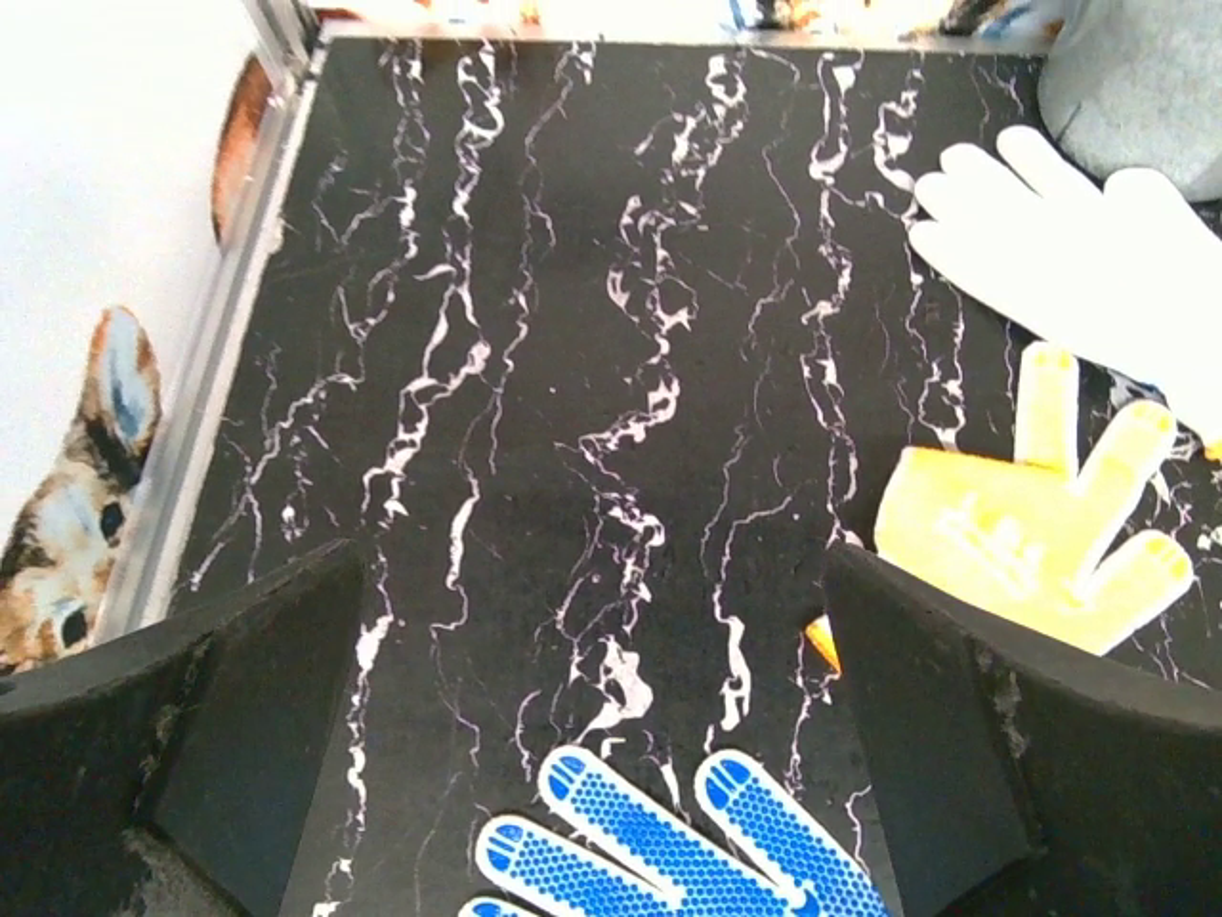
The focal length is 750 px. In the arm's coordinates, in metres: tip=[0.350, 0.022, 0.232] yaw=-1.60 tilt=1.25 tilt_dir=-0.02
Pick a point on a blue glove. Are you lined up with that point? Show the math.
Blue glove: at (669, 874)
Going straight down, the gripper lands at: (610, 680)
Gap right in the image ~ 0.024 m
Gap up in the image ~ -0.081 m
Image right, in the arm's axes = (cos(yaw), sin(yaw)) = (cos(-1.60), sin(-1.60)) = (-0.029, -1.000)
Image up, in the arm's axes = (-sin(yaw), cos(yaw)) = (1.000, -0.029)
Move = gap right * image right + gap up * image up = 0.024 * (-0.029, -1.000) + (-0.081) * (1.000, -0.029) = (-0.082, -0.022) m
Goal = tip + move = (0.350, 0.022) + (-0.082, -0.022) = (0.268, 0.000) m
Distance to move = sqrt((-0.082)**2 + (-0.022)**2) = 0.085 m
Lined up (within 0.02 m)? 0.085 >= 0.02, so no
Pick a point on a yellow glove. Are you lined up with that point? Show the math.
Yellow glove: at (1012, 539)
Going straight down, the gripper lands at: (610, 680)
Gap right in the image ~ 0.186 m
Gap up in the image ~ 0.059 m
Image right, in the arm's axes = (cos(yaw), sin(yaw)) = (cos(-1.60), sin(-1.60)) = (-0.029, -1.000)
Image up, in the arm's axes = (-sin(yaw), cos(yaw)) = (1.000, -0.029)
Move = gap right * image right + gap up * image up = 0.186 * (-0.029, -1.000) + 0.059 * (1.000, -0.029) = (0.054, -0.188) m
Goal = tip + move = (0.350, 0.022) + (0.054, -0.188) = (0.404, -0.166) m
Distance to move = sqrt(0.054**2 + (-0.188)**2) = 0.196 m
Lined up (within 0.02 m)? 0.196 >= 0.02, so no
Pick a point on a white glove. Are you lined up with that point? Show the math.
White glove: at (1110, 272)
Going straight down, the gripper lands at: (610, 680)
Gap right in the image ~ 0.274 m
Gap up in the image ~ 0.213 m
Image right, in the arm's axes = (cos(yaw), sin(yaw)) = (cos(-1.60), sin(-1.60)) = (-0.029, -1.000)
Image up, in the arm's axes = (-sin(yaw), cos(yaw)) = (1.000, -0.029)
Move = gap right * image right + gap up * image up = 0.274 * (-0.029, -1.000) + 0.213 * (1.000, -0.029) = (0.205, -0.280) m
Goal = tip + move = (0.350, 0.022) + (0.205, -0.280) = (0.555, -0.258) m
Distance to move = sqrt(0.205**2 + (-0.280)**2) = 0.347 m
Lined up (within 0.02 m)? 0.347 >= 0.02, so no
